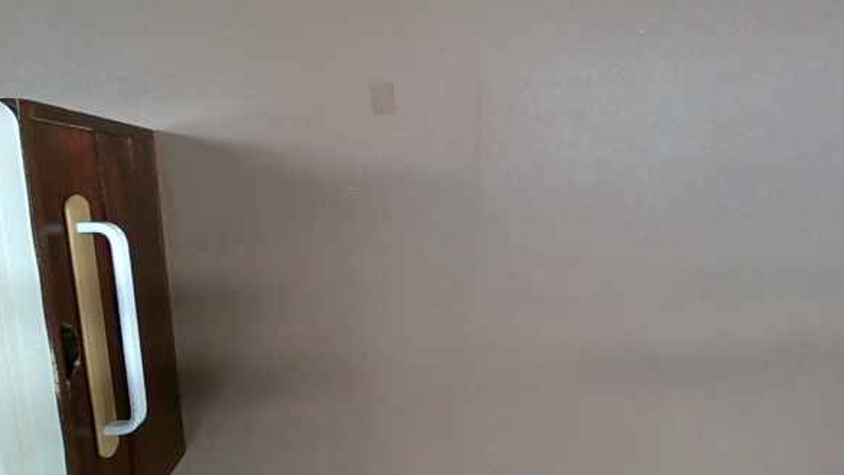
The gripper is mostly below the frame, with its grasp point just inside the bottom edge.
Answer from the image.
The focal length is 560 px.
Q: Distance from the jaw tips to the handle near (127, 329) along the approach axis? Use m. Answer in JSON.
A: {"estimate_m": 0.265}
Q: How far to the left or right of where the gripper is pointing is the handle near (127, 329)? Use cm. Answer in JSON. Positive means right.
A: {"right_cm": -18.5}
